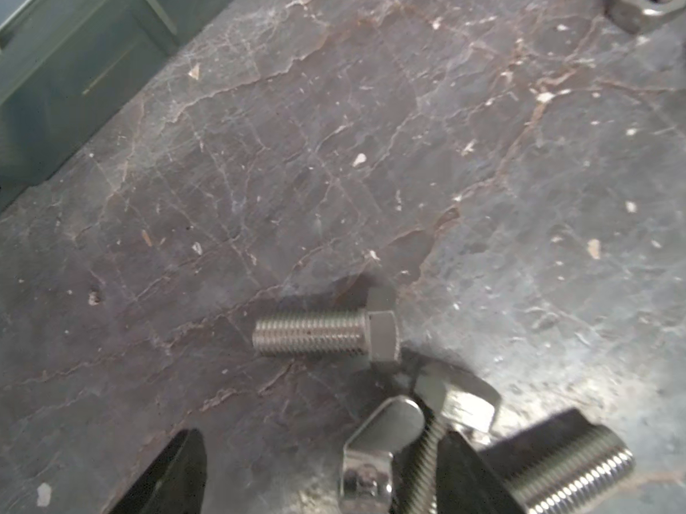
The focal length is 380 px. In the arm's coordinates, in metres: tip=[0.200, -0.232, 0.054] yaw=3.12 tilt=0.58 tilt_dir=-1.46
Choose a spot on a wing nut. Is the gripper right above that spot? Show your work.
Wing nut: at (377, 474)
Going straight down, the gripper lands at: (322, 399)
Offset right in the picture ≈ 0.017 m
Offset up in the picture ≈ -0.017 m
Picture right, in the arm's axes = (cos(yaw), sin(yaw)) = (cos(3.12), sin(3.12)) = (-1.000, 0.022)
Picture up, in the arm's axes = (-sin(yaw), cos(yaw)) = (-0.022, -1.000)
Move = offset right × picture right + offset up × picture up = 0.017 × (-1.000, 0.022) + (-0.017) × (-0.022, -1.000) = (-0.017, 0.017) m
Target = tip + move = (0.200, -0.232) + (-0.017, 0.017) = (0.183, -0.215) m
Distance to move = √((-0.017)² + 0.017²) = 0.024 m
Lined up (within 0.02 m)? 0.024 ≥ 0.02, so no
